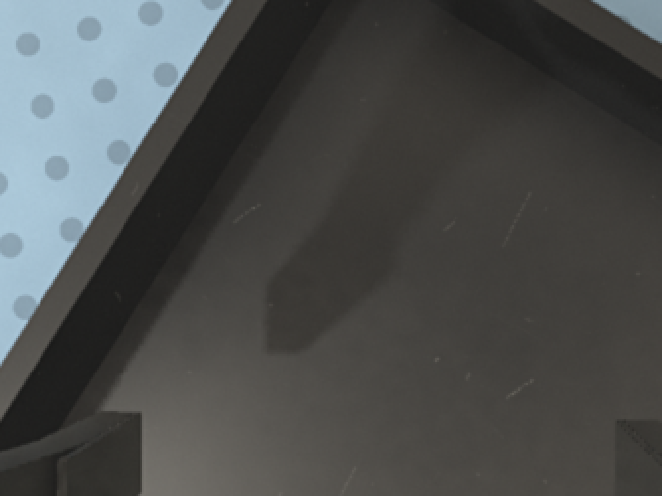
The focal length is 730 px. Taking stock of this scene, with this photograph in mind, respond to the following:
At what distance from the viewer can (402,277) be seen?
0.679ft

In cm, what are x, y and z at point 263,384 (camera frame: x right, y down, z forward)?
(-1.9, 3.9, 21.2)

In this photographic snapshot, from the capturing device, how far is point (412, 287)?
20.7cm

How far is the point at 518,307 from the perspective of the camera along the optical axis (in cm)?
20.3

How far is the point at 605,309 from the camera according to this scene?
7.86 inches

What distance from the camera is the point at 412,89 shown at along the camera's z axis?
20.7 centimetres

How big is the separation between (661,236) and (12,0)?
0.200 metres

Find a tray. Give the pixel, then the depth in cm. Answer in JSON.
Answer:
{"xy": [483, 307], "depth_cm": 20.4}

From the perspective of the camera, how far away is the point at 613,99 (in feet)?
0.615

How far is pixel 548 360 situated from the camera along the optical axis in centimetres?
20.2

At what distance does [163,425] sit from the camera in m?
0.215

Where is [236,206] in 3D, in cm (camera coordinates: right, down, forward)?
(-2.7, -1.2, 21.3)
